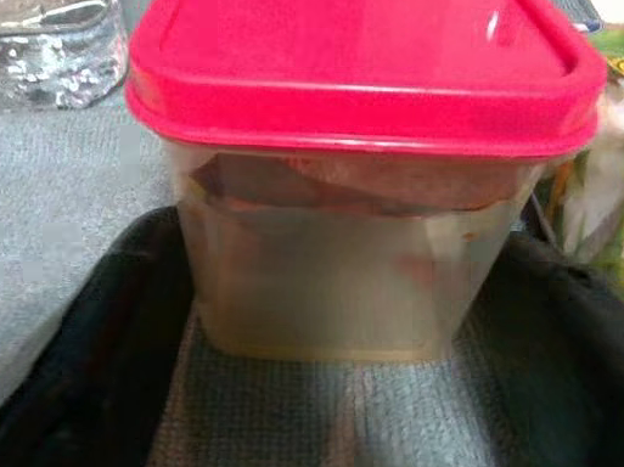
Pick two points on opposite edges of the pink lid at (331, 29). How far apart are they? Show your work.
Actual size ≈ 6.0 cm
Opposite edges: (140, 23), (585, 39)
Size in pixels = √((585 − 140)² + (39 − 23)²) = 445 px
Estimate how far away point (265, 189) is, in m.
0.066
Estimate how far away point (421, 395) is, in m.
0.087
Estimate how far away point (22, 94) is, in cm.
14.4
